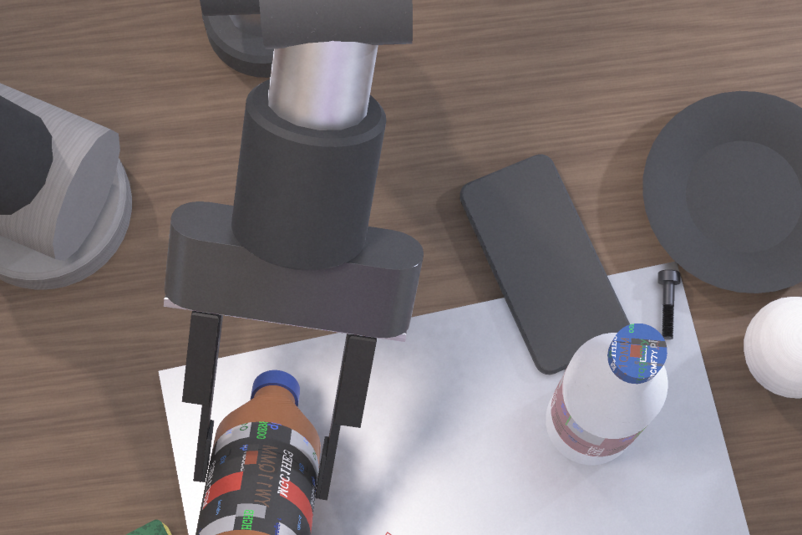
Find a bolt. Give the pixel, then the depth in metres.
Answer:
(668,299), 1.139 metres

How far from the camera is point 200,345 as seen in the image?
91.7cm

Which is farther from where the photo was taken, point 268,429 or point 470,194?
point 470,194

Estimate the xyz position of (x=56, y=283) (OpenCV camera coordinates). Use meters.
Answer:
(-0.232, 0.011, 1.138)

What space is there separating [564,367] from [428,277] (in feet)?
0.363

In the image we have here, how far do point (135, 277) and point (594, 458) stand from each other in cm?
33.3

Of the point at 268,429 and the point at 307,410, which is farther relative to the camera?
the point at 307,410

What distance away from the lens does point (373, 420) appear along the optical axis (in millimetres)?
1129

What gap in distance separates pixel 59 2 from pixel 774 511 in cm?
60.8

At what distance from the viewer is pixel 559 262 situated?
114.8 centimetres

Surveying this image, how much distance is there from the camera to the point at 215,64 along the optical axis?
1.193 m

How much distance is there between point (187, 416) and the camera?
1129 millimetres

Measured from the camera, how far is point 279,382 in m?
1.045

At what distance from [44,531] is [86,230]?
7.87 inches

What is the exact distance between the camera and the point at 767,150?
1173 mm

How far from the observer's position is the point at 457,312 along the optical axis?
3.766 feet

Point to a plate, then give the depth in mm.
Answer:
[730,191], 1166 mm

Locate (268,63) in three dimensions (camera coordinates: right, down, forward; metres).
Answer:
(-0.091, -0.140, 1.161)

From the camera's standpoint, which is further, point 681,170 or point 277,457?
point 681,170
